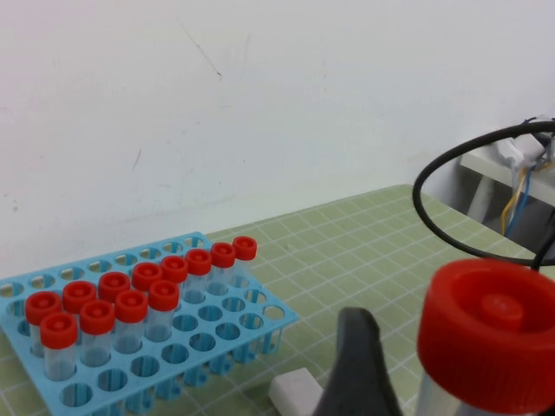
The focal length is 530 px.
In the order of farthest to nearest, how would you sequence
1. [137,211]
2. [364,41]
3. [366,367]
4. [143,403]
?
[364,41], [137,211], [143,403], [366,367]

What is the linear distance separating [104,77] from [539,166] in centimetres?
97.0

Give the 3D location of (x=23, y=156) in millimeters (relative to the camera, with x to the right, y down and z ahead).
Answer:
(-273, -62, 568)

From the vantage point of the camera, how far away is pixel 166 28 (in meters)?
0.603

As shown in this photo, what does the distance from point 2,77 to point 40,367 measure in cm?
28.3

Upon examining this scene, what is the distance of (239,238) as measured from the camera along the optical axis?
23.91 inches

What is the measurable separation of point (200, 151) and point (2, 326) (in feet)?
1.033

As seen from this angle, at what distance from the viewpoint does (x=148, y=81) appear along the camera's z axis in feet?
2.027

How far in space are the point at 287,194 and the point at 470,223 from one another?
437 mm

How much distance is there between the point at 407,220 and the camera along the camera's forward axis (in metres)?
0.999

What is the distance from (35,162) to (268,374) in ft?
1.162

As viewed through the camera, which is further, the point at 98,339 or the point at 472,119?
the point at 472,119

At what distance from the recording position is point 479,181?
1373 mm

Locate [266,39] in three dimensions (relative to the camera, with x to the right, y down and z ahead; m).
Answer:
(-0.017, -0.231, 0.700)

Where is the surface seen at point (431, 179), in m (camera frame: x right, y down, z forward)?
(0.345, -0.078, 1.203)

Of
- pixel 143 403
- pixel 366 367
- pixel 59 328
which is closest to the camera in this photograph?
pixel 366 367

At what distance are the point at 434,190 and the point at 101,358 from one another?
3.010ft

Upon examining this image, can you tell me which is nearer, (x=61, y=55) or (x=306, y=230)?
(x=61, y=55)

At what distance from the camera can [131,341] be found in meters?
0.540

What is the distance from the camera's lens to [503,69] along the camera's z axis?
117.1 centimetres

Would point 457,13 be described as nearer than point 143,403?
No

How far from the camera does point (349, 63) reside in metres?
0.825

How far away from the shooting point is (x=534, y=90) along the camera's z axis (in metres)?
1.328
